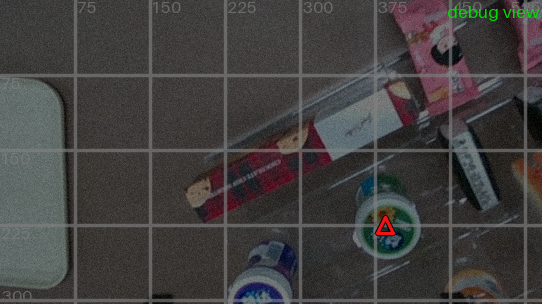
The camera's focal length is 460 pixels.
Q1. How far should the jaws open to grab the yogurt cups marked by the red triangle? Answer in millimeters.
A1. 52 mm.

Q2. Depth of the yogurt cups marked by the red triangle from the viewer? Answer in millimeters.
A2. 382 mm.

